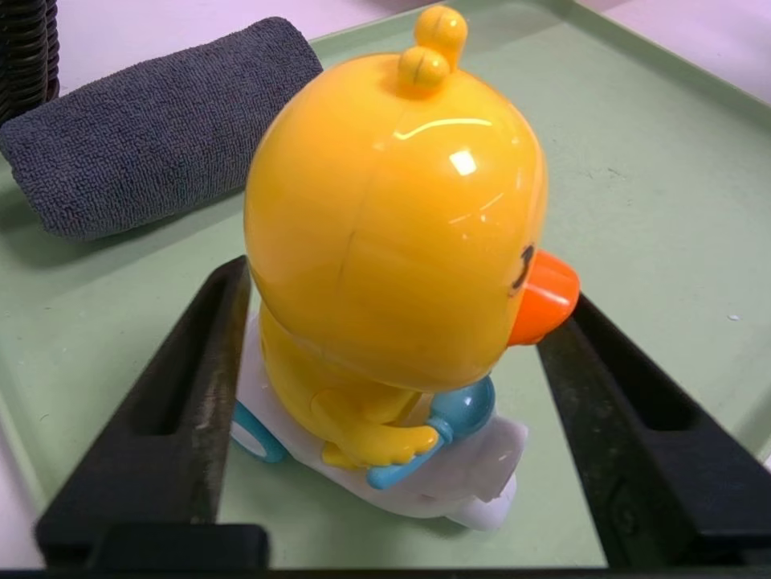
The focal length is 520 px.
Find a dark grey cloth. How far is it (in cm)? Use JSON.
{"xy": [124, 153], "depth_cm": 17.2}
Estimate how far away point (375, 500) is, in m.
0.136
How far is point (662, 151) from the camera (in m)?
0.266
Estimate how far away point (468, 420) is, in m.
0.117
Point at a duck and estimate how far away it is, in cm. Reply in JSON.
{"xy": [410, 282], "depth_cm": 7.8}
